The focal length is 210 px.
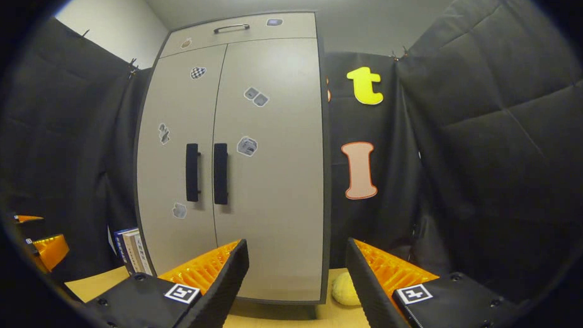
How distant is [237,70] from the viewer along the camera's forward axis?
0.446m

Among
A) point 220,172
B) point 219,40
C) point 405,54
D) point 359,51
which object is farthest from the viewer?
point 359,51

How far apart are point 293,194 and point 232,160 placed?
0.159m

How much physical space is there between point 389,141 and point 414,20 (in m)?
1.425

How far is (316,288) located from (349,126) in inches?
32.24

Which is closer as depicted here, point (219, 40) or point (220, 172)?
point (220, 172)

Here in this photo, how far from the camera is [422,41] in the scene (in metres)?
0.689

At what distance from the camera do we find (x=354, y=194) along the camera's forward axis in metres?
0.930

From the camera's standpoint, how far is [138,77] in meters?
0.999

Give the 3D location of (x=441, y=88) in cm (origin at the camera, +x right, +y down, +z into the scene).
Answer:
(62.3, -35.2, 60.9)

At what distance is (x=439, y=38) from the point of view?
0.551 metres

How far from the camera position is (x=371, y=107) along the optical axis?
95.8 centimetres

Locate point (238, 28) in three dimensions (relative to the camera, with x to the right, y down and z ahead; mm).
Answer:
(-167, -462, 462)

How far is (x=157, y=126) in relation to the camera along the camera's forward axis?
446mm

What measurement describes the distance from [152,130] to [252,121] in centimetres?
29.5

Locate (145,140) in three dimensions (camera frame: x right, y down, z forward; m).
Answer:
(-0.403, -0.070, 0.446)

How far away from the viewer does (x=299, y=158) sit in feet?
1.383

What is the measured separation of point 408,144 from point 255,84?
81.6cm

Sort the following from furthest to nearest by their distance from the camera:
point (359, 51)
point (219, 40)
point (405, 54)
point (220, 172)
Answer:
point (359, 51)
point (405, 54)
point (219, 40)
point (220, 172)

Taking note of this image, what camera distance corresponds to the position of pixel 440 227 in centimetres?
69.1

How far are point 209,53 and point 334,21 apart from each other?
4.374ft

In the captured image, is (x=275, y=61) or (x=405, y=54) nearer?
(x=275, y=61)

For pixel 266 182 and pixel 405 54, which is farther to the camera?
pixel 405 54
